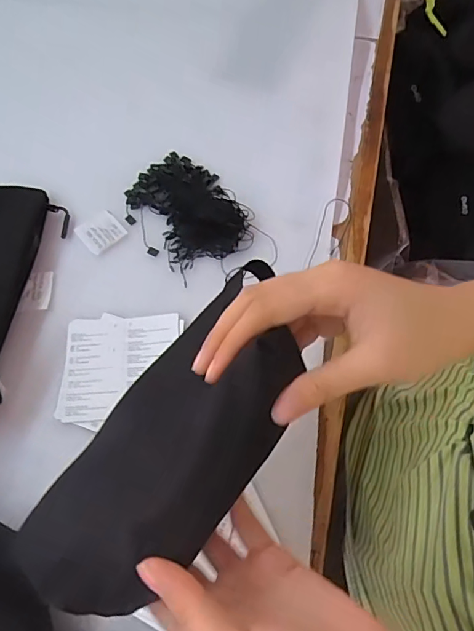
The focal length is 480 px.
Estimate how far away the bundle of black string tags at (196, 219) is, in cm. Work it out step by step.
Edge pixels: (153, 163), (223, 260)
Physical span ≈ 11.6 cm
Span in pixels = √((223 − 153)² + (260 − 163)²) = 120 px
Distance from the camera = focal length × physical span ÷ span in pixels = 480 × 11.6 ÷ 120 = 46.4 cm
